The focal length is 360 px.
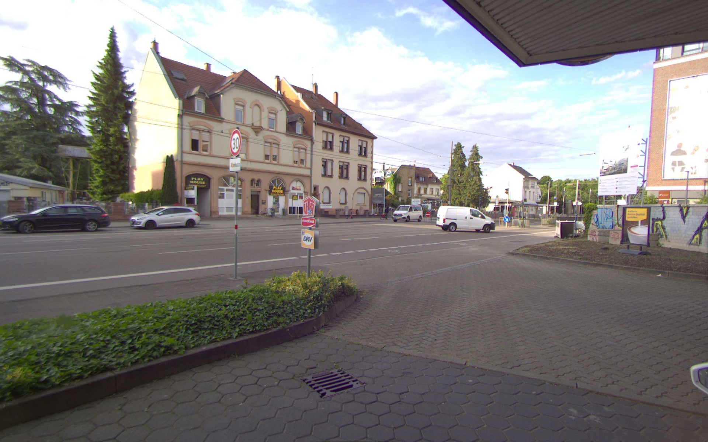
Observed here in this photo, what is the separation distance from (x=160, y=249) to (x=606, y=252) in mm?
14885

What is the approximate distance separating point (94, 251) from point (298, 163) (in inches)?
1269

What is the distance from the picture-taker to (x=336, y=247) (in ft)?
48.1

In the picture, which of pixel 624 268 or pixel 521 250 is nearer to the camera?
pixel 624 268

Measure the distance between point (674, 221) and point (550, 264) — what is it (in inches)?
354

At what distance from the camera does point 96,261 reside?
32.9 ft

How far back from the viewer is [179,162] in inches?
1283

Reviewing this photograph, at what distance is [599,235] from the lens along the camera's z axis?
1861 cm

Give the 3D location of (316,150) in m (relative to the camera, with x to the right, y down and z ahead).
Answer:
(-4.97, -8.86, 45.35)

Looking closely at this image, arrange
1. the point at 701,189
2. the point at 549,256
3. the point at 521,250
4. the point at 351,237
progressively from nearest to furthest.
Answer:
the point at 549,256
the point at 521,250
the point at 351,237
the point at 701,189

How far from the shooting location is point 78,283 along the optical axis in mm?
7778

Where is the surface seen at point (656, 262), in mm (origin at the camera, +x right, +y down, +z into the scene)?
(7745, 971, 9382)

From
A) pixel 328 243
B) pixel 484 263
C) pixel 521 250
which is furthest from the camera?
pixel 328 243

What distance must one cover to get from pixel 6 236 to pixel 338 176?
3594 cm

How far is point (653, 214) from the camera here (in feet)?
54.1

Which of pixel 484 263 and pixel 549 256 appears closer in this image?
pixel 484 263

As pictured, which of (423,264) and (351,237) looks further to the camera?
(351,237)

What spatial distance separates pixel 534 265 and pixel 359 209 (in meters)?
38.9

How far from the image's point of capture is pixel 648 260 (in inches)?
382

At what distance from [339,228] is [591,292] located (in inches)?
726

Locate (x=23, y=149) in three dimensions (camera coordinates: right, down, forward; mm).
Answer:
(-53295, -11394, 57985)

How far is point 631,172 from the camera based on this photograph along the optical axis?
1659cm

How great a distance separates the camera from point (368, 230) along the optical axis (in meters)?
23.5
